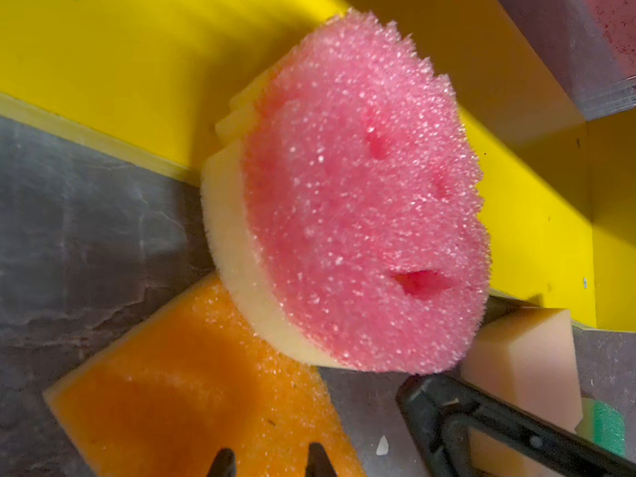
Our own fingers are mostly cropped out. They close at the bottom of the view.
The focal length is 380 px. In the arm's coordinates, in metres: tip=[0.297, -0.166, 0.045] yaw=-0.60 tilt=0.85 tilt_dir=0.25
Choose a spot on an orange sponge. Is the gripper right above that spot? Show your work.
Orange sponge: pixel (191, 389)
Going straight down, the gripper lands at: (228, 447)
Error right in the picture ≈ -0.011 m
Error up in the picture ≈ 0.016 m
Picture right, in the arm's axes = (cos(yaw), sin(yaw)) = (cos(-0.60), sin(-0.60)) = (0.825, -0.565)
Picture up, in the arm's axes = (-sin(yaw), cos(yaw)) = (0.565, 0.825)
Move = error right × picture right + error up × picture up = -0.011 × (0.825, -0.565) + 0.016 × (0.565, 0.825) = (0.000, 0.019) m
New position = tip + move = (0.297, -0.166) + (0.000, 0.019) = (0.297, -0.147) m
Length of the move = √(0.000² + 0.019²) = 0.019 m
Lined up (within 0.02 m)? 0.019 < 0.02, so yes
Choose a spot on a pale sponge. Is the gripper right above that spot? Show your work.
Pale sponge: pixel (518, 361)
Going straight down, the gripper lands at: (228, 447)
Error right in the picture ≈ 0.176 m
Error up in the picture ≈ 0.008 m
Picture right, in the arm's axes = (cos(yaw), sin(yaw)) = (cos(-0.60), sin(-0.60)) = (0.825, -0.565)
Picture up, in the arm's axes = (-sin(yaw), cos(yaw)) = (0.565, 0.825)
Move = error right × picture right + error up × picture up = 0.176 × (0.825, -0.565) + 0.008 × (0.565, 0.825) = (0.150, -0.093) m
New position = tip + move = (0.297, -0.166) + (0.150, -0.093) = (0.447, -0.259) m
Length of the move = √(0.150² + (-0.093)²) = 0.176 m
Lined up (within 0.02 m)? 0.176 ≥ 0.02, so no
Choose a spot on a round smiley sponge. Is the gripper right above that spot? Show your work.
Round smiley sponge: pixel (351, 245)
Going straight down, the gripper lands at: (228, 447)
Error right in the picture ≈ 0.015 m
Error up in the picture ≈ 0.052 m
Picture right, in the arm's axes = (cos(yaw), sin(yaw)) = (cos(-0.60), sin(-0.60)) = (0.825, -0.565)
Picture up, in the arm's axes = (-sin(yaw), cos(yaw)) = (0.565, 0.825)
Move = error right × picture right + error up × picture up = 0.015 × (0.825, -0.565) + 0.052 × (0.565, 0.825) = (0.042, 0.034) m
New position = tip + move = (0.297, -0.166) + (0.042, 0.034) = (0.339, -0.132) m
Length of the move = √(0.042² + 0.034²) = 0.054 m
Lined up (within 0.02 m)? 0.054 ≥ 0.02, so no
